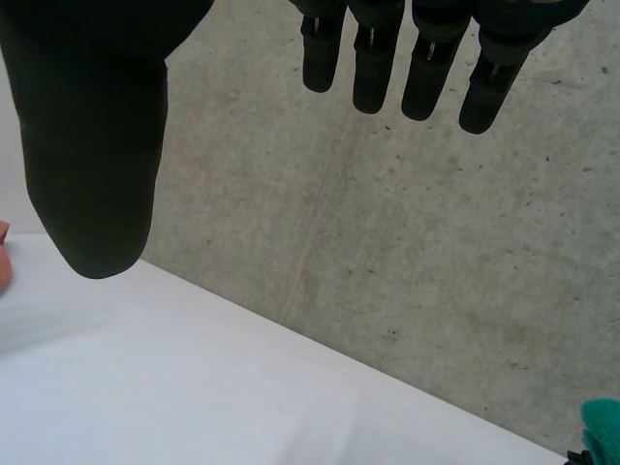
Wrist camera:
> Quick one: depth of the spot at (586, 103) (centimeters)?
It's 59.3 centimeters away.
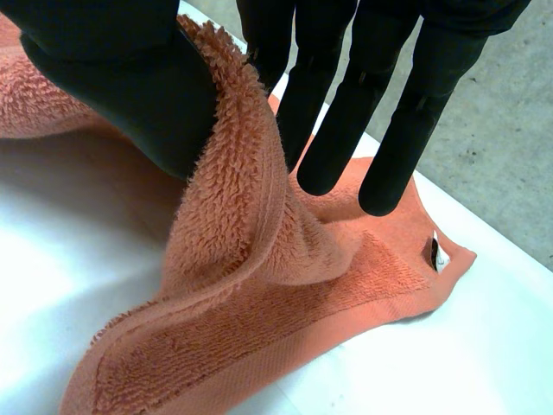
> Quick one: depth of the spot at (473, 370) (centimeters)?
It's 22.7 centimeters away.
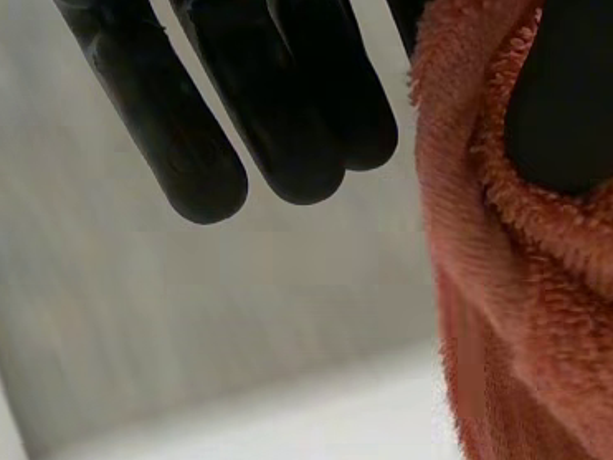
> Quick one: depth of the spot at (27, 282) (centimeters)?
It's 60.4 centimeters away.
